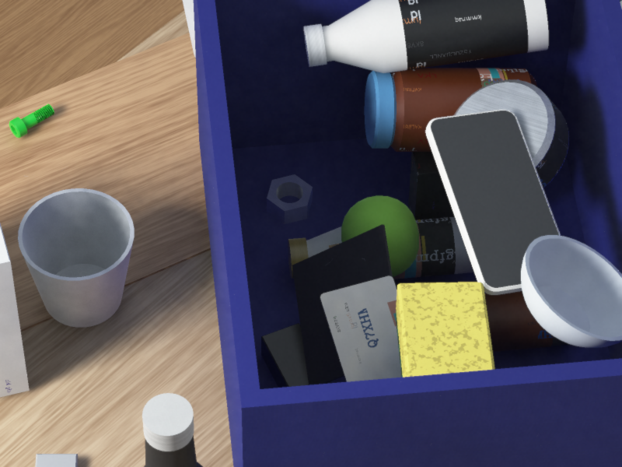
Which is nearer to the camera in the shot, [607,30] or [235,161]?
[607,30]

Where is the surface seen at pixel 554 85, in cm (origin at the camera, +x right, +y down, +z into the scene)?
(19.1, -11.6, 195.8)

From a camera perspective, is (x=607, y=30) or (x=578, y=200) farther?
(x=578, y=200)

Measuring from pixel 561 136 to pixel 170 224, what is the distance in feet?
1.09

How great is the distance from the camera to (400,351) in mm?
1683

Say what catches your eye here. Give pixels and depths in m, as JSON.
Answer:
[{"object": "nut", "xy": [289, 189], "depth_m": 1.942}, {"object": "cup", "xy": [78, 250], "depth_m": 1.895}]

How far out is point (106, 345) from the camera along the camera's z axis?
1.87m

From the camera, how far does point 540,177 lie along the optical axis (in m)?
1.77

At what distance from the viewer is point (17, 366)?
5.939 feet

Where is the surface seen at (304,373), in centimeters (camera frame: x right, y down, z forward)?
(-0.5, 10.1, 181.6)

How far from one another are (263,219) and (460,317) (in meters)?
0.30

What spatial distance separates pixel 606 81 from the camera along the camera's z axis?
1790 millimetres

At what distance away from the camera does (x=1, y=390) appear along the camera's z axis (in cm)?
182.8

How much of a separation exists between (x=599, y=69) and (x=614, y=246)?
128 mm

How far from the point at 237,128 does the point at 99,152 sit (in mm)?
113

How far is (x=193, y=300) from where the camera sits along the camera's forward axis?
189.3cm

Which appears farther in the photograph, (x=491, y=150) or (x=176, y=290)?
(x=176, y=290)

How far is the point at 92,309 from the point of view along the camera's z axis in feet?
6.07
